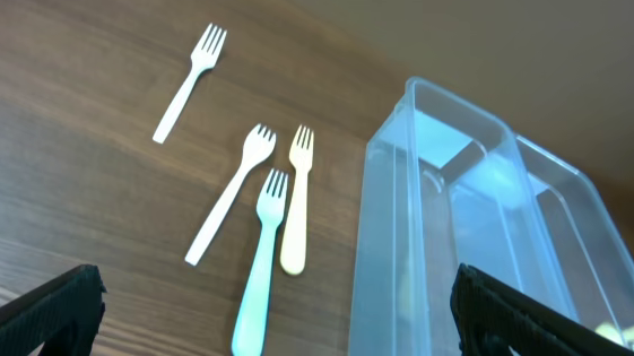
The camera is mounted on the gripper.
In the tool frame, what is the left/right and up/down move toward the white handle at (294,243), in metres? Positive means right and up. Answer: [0.014, -0.133]
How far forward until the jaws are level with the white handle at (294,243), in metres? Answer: 0.175
